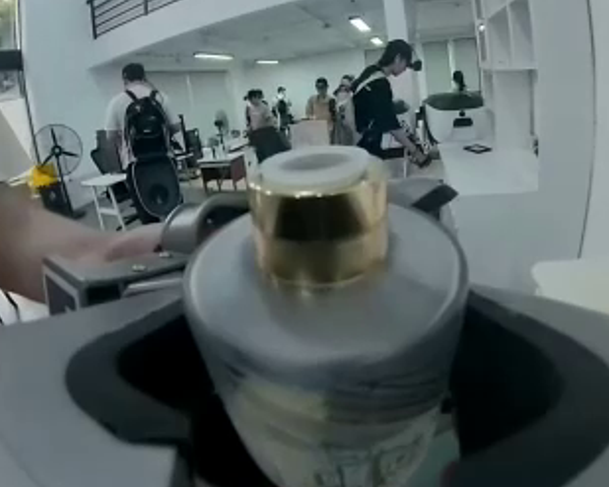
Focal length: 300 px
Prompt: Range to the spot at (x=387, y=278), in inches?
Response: 3.3 in

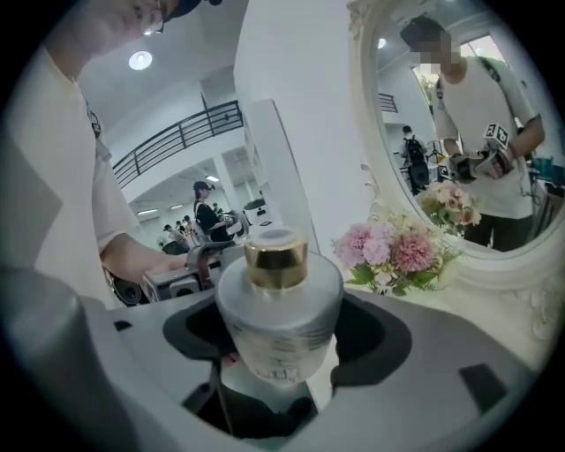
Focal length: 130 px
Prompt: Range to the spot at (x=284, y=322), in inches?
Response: 1.9 in

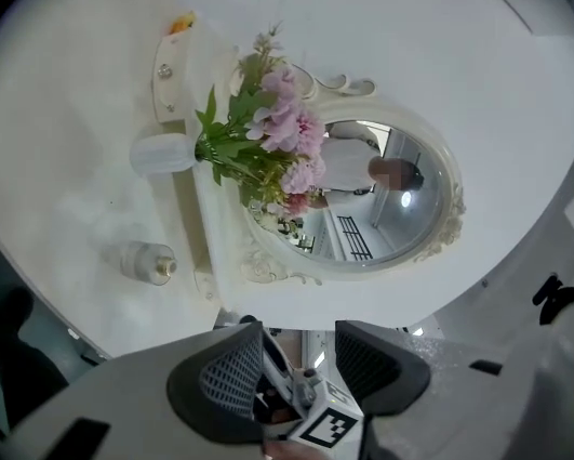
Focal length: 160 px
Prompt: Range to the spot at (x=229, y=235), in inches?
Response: 18.4 in

